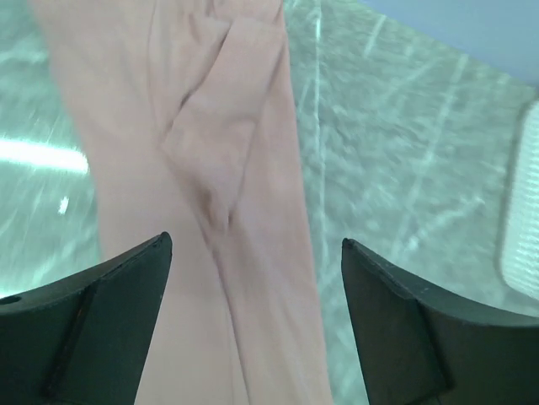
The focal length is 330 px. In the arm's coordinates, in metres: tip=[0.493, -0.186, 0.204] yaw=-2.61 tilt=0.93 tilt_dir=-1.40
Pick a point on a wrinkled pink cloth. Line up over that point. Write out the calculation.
Wrinkled pink cloth: pixel (177, 89)
Spot straight below the gripper: (180, 215)
Gap right in the picture ≈ -0.004 m
Gap up in the picture ≈ 0.120 m
Picture right, in the arm's axes = (cos(yaw), sin(yaw)) = (cos(-2.61), sin(-2.61)) = (-0.862, -0.507)
Picture up, in the arm's axes = (-sin(yaw), cos(yaw)) = (0.507, -0.862)
Move = gap right * picture right + gap up * picture up = -0.004 * (-0.862, -0.507) + 0.120 * (0.507, -0.862) = (0.064, -0.101) m
Target = tip + move = (0.493, -0.186) + (0.064, -0.101) = (0.557, -0.287) m
Distance to move = sqrt(0.064^2 + (-0.101)^2) = 0.120 m
Already lined up (within 0.02 m)? 0.120 >= 0.02, so no
